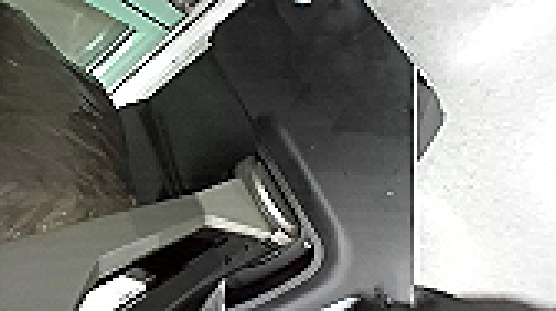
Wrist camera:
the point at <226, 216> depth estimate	0.300 metres
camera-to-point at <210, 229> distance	0.286 metres
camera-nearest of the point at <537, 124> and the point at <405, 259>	The point at <405, 259>
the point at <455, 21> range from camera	0.641 metres
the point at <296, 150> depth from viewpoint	0.426 metres
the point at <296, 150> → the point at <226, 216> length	0.163 metres
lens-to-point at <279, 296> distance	0.390 metres
